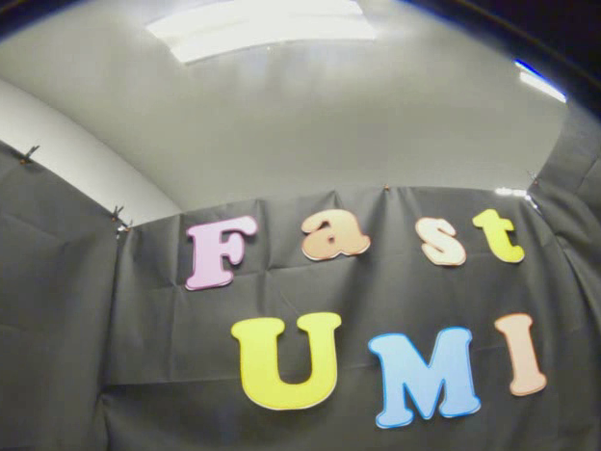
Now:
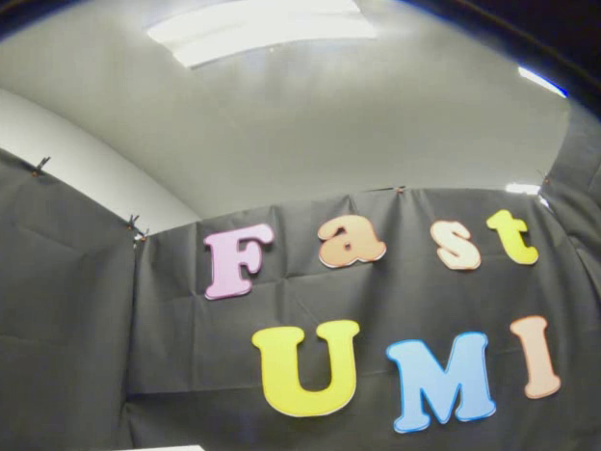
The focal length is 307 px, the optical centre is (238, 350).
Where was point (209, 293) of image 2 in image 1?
[189, 284]
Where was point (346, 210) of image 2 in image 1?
[331, 204]
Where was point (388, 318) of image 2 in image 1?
[371, 311]
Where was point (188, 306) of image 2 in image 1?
[168, 297]
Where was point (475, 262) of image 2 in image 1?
[460, 259]
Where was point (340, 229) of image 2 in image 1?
[324, 223]
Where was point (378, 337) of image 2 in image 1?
[360, 331]
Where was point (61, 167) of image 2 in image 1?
[49, 156]
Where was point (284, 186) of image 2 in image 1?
[271, 181]
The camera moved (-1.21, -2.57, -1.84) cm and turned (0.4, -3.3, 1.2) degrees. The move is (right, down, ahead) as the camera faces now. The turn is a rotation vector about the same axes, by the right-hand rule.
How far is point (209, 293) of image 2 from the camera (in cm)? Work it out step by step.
In image 1: (189, 284)
Lens distortion: too large to triangulate
Depth by eye ≈ 118.9 cm
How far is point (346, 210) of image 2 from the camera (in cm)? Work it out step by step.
In image 1: (331, 204)
Lens distortion: too large to triangulate
Depth by eye ≈ 106.3 cm
